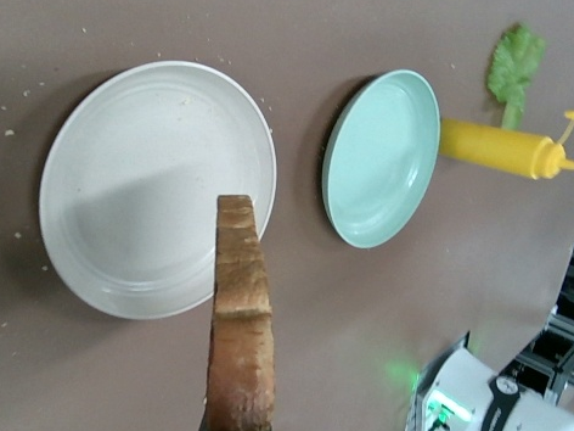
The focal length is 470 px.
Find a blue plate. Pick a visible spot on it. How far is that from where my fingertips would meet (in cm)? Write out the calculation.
Where the fingertips would meet: at (238, 425), depth ≈ 16.4 cm
Blue plate: at (383, 141), depth ≈ 55.6 cm
Forward = object depth - fingertip depth = 55.6 - 16.4 = 39.2 cm
Right of the fingertips ≈ 14.7 cm
Down from the fingertips ≈ -18.7 cm
Straight-line distance = √(forward² + right² + down²) = √(39.2² + 14.7² + (-18.7)²) = 45.9 cm
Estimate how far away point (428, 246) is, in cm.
73.8
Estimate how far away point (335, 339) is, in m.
0.644
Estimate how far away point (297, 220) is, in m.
0.508
